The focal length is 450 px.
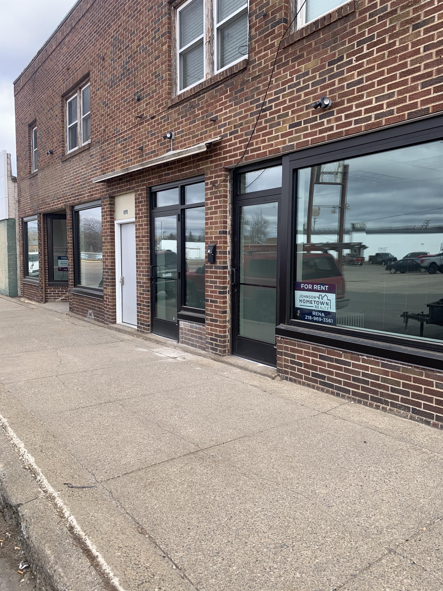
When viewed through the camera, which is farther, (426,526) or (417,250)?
(417,250)

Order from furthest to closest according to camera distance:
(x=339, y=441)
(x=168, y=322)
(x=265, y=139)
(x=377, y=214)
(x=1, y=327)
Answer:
(x=1, y=327) → (x=168, y=322) → (x=265, y=139) → (x=377, y=214) → (x=339, y=441)

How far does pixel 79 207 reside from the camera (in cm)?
1105

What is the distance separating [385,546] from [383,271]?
8.91ft

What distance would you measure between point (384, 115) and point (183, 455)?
3.58 metres

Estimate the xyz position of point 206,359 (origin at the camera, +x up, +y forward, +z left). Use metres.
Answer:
(-0.95, 6.65, 0.22)

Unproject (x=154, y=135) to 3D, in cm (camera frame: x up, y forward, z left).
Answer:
(276, 771, 117)

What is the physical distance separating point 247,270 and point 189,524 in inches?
158

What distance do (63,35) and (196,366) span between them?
967 cm

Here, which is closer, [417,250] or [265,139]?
[417,250]

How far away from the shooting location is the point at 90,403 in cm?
474

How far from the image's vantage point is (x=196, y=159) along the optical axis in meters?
6.74

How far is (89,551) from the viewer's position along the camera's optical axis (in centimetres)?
243

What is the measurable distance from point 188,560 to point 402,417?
2677mm

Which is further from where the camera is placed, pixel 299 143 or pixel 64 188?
pixel 64 188

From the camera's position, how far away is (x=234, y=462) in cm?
339

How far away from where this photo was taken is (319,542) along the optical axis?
2.46m

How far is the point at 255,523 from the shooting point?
104 inches

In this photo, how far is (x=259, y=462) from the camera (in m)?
3.39

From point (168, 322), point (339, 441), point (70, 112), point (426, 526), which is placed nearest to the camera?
point (426, 526)

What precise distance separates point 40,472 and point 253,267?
375 centimetres

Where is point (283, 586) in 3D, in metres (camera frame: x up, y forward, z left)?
(-1.40, 2.14, -0.30)

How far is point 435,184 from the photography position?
13.3 ft
